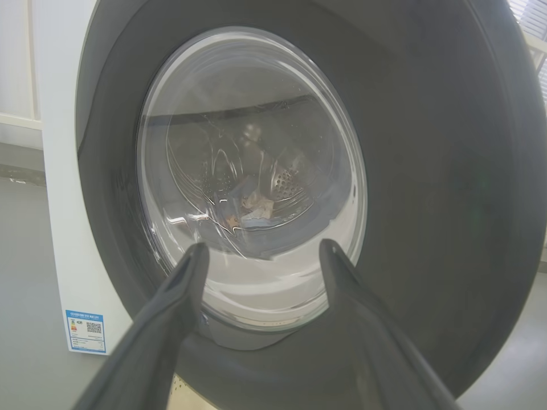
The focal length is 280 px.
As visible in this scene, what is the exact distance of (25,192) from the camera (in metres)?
1.077

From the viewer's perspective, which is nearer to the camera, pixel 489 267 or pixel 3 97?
pixel 489 267

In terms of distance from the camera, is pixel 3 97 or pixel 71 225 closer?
pixel 71 225

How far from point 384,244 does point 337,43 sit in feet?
0.449

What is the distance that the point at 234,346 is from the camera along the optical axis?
0.976 ft

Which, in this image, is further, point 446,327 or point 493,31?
point 446,327

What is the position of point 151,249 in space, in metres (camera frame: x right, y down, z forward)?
(-0.183, 0.067, 0.415)

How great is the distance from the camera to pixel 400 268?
184 millimetres

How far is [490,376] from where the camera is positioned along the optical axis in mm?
743

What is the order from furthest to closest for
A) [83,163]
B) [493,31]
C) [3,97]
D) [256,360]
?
[3,97] > [83,163] > [256,360] > [493,31]

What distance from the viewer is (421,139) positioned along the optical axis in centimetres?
16.4

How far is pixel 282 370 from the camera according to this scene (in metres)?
0.262

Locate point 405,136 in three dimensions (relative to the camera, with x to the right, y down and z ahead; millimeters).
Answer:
(80, -41, 169)

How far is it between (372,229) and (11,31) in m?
1.468

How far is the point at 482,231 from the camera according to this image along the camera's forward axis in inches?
5.87

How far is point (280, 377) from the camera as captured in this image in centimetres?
26.1

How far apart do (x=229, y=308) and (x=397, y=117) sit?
0.865 ft

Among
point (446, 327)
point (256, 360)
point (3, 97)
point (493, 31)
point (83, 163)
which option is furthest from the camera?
point (3, 97)

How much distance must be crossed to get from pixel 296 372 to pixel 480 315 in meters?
0.169

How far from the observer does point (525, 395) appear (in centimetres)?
70.4

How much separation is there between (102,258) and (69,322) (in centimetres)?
22.2

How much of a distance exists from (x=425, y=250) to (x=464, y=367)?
74 mm

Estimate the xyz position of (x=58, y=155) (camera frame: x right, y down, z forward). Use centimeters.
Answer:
(-30.3, -7.1, 38.8)
